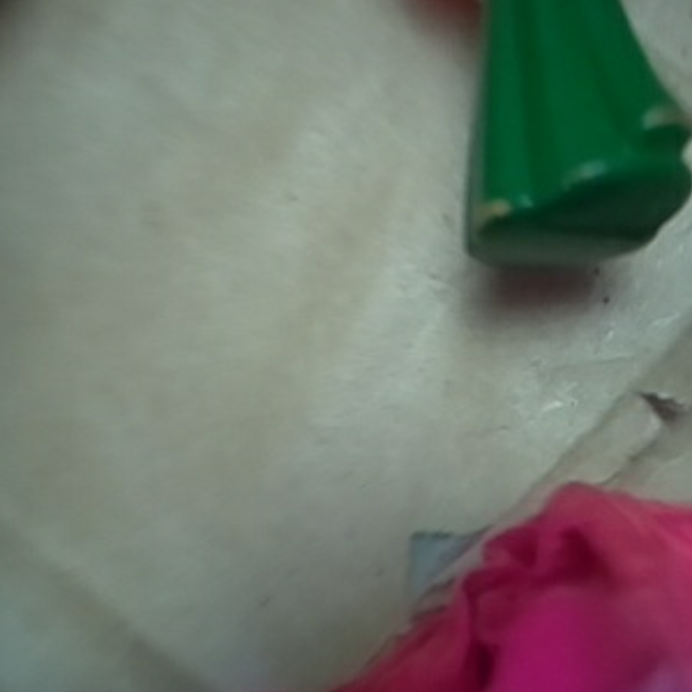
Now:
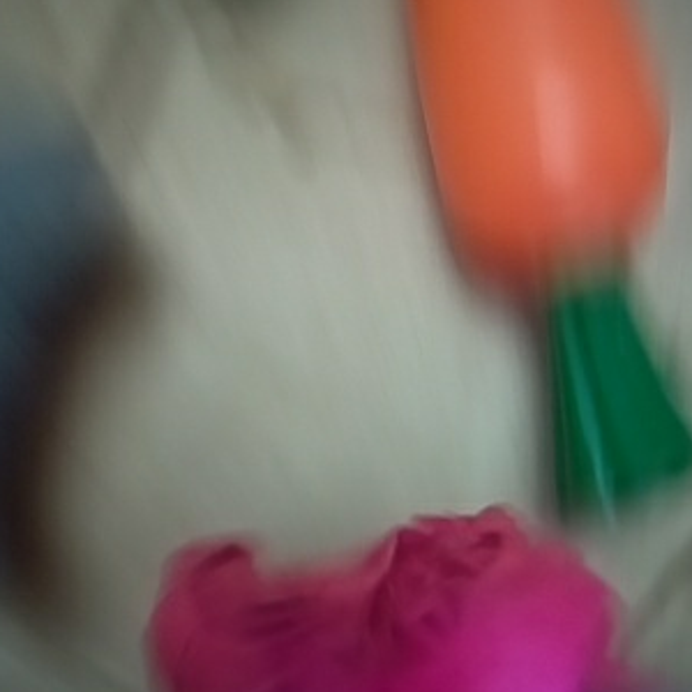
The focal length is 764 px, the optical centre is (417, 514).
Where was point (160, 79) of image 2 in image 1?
out of view
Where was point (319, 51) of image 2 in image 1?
out of view
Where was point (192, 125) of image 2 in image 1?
out of view
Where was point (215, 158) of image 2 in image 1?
out of view
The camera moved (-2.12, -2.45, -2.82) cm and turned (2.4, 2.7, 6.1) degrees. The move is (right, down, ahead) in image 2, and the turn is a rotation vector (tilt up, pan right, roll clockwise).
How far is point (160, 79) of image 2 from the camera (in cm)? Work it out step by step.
Match in image 1: out of view, so can't triangulate
Depth by eye ≈ 10.7 cm
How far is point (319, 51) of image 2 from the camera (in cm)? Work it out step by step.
Match in image 1: out of view, so can't triangulate
Depth by eye ≈ 10.7 cm
